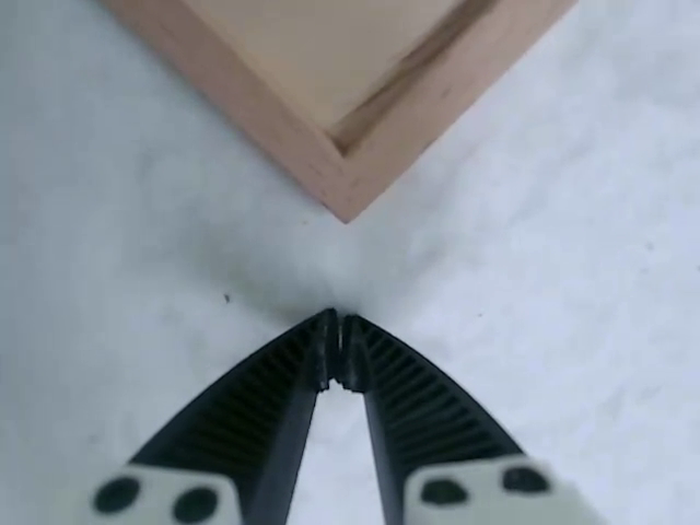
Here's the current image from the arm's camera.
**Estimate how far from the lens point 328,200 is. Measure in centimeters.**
about 9.5 centimeters

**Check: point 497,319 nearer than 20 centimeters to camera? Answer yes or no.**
yes

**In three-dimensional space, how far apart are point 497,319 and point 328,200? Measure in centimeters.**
about 5.0 centimeters

